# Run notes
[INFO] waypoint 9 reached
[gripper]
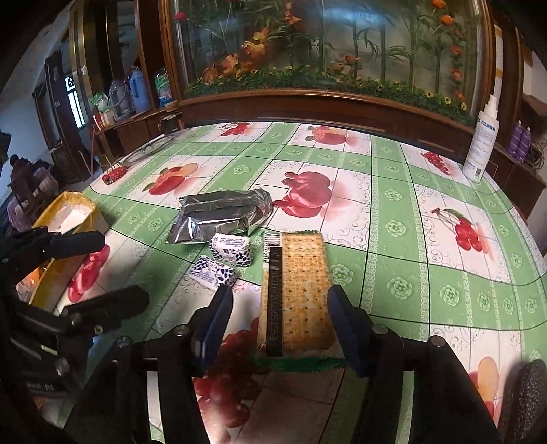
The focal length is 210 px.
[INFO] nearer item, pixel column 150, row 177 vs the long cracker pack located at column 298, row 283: The long cracker pack located at column 298, row 283.
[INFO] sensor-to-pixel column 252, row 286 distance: 15.4 cm.
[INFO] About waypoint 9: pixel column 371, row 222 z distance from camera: 19.5 cm.
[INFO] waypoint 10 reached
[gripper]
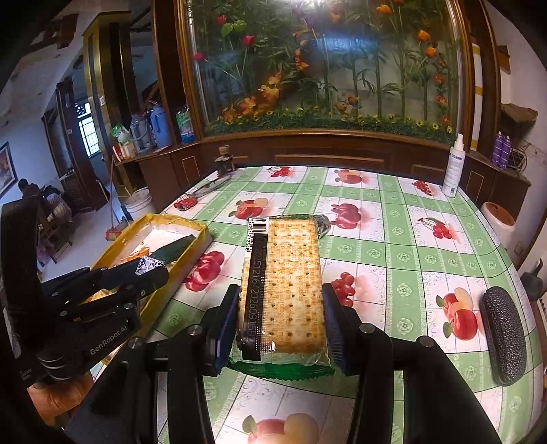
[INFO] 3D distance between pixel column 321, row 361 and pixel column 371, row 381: 4.4 cm.
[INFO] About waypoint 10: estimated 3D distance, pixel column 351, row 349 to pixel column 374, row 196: 44.8 cm.
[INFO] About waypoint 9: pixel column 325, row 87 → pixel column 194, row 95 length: 78.9 cm.
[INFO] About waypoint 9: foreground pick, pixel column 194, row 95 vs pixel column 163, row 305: Pixel column 163, row 305.
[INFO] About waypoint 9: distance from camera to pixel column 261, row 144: 33.8 cm.
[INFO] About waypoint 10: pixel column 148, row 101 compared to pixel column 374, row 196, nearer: Pixel column 374, row 196.
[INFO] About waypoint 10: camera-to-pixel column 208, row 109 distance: 124.5 cm.
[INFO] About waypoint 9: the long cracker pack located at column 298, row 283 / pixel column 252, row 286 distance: 3.9 cm.
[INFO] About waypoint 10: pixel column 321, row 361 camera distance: 8.7 cm.
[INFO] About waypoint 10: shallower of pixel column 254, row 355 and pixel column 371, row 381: Pixel column 371, row 381.
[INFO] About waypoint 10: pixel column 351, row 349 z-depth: 6.5 cm.
